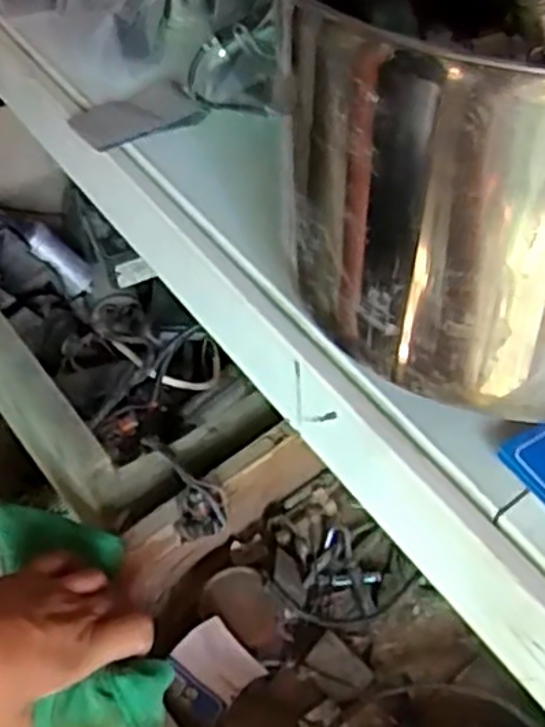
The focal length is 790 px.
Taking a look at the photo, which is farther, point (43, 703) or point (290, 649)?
point (290, 649)

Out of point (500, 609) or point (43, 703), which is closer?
point (500, 609)

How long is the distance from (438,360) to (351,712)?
433 millimetres

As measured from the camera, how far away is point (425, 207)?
21.0 cm

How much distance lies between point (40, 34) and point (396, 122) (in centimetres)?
30.1

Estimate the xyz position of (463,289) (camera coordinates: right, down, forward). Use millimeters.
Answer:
(54, -21, 223)

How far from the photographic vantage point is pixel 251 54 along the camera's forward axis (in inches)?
13.89

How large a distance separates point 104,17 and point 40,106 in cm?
7.0

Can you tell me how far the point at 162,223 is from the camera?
1.164ft

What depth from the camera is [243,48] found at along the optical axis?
35.2cm

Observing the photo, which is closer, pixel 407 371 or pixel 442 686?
pixel 407 371

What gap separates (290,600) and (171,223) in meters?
0.382

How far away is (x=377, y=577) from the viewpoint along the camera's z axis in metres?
0.674

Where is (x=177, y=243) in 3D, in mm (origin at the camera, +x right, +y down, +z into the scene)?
(-42, -54, 350)

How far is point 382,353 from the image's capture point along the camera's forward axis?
0.849ft

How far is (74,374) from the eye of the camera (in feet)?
2.305

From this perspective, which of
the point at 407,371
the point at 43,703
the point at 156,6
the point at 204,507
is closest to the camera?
the point at 407,371

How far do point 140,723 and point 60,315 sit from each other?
394 millimetres

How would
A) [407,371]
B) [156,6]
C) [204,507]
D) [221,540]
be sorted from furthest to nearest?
[221,540] → [204,507] → [156,6] → [407,371]

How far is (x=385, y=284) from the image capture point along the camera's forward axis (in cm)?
23.8

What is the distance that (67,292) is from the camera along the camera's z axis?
30.16 inches

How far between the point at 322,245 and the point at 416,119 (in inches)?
2.73

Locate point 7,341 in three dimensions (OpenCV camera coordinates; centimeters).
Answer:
(-20.8, -1.8, 62.9)
